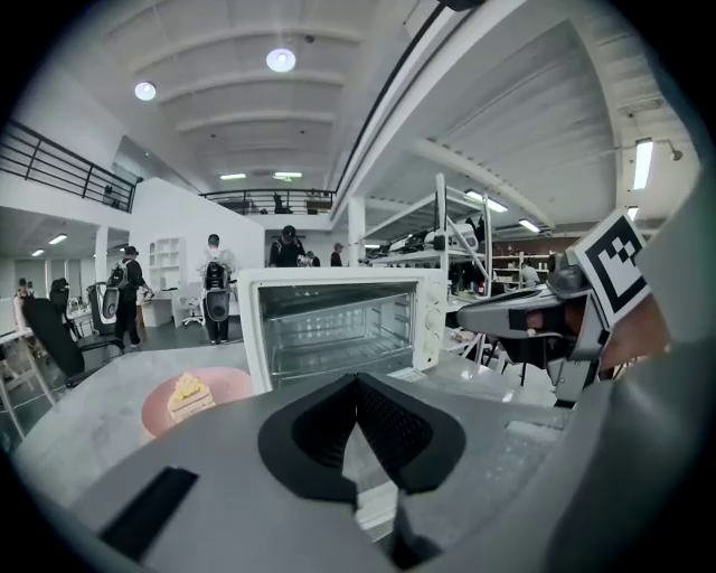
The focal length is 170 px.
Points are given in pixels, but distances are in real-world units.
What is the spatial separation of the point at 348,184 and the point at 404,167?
1061 mm

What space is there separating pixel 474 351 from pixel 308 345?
161.2cm

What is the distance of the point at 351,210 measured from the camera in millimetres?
2886

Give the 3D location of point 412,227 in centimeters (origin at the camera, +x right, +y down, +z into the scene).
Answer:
(69.1, -76.4, 201.9)

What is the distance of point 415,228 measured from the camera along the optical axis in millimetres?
2052

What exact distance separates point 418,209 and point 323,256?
4.54 metres

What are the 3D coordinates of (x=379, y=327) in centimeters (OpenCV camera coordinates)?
(7.0, 12.4, 52.1)

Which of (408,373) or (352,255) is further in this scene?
(352,255)

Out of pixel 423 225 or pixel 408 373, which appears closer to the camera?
pixel 408 373

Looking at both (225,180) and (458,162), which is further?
(225,180)

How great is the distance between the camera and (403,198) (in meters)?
3.29

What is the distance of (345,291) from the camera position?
0.33 metres

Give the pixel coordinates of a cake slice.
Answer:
(187, 392)

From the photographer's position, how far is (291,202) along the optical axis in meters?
4.88

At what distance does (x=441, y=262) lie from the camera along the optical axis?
1.09m

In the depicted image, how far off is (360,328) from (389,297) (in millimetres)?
249

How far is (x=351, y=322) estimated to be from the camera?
55.2 centimetres

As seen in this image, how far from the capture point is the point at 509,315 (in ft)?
0.36
